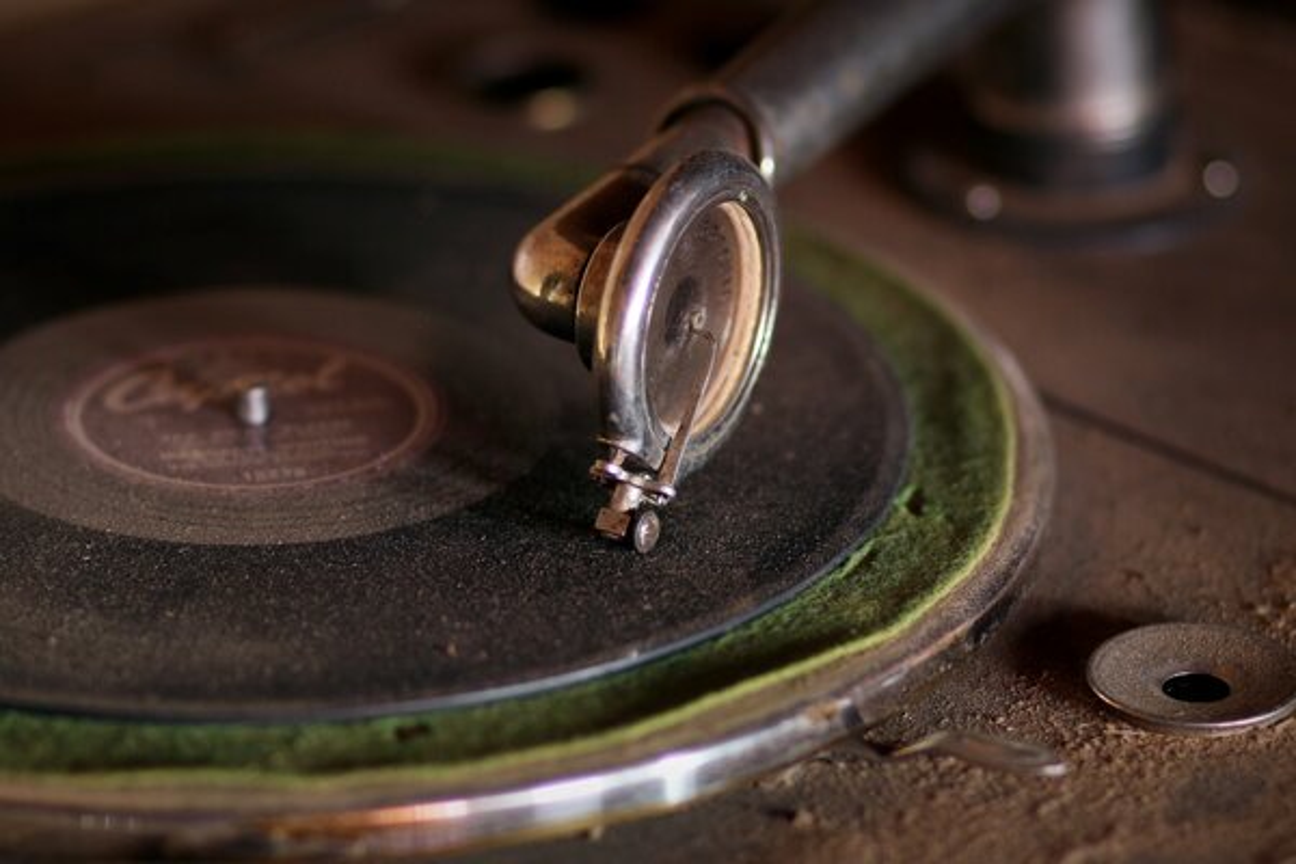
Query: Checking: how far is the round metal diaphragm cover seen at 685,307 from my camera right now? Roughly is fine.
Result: about 22 in
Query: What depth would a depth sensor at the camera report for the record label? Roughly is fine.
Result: about 23 in
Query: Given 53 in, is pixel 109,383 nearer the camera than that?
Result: yes
